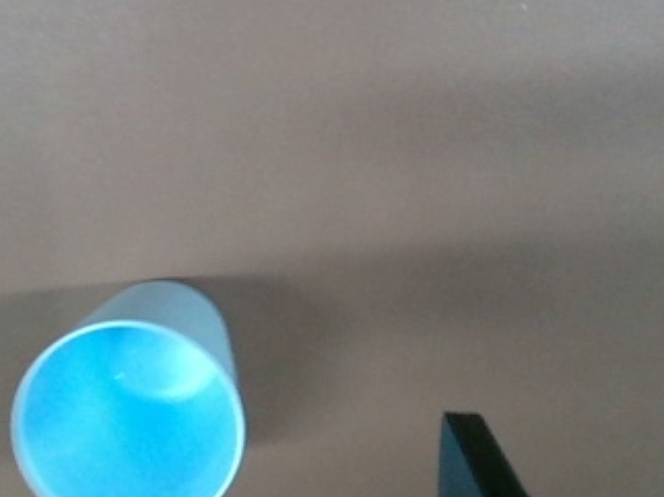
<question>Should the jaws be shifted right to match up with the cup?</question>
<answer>No.</answer>
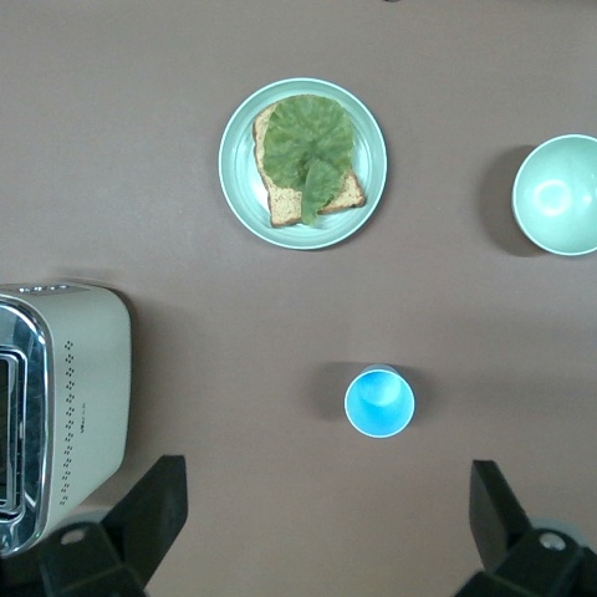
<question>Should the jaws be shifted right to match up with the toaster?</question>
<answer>No.</answer>
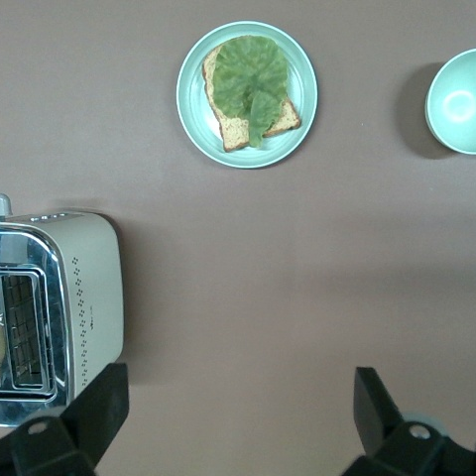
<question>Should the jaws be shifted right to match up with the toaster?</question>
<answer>No.</answer>
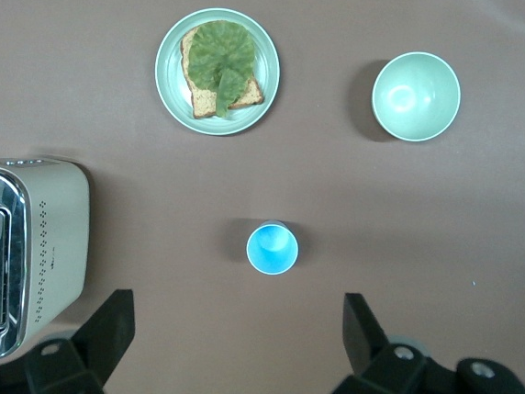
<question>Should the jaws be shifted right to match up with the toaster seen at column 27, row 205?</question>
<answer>No.</answer>
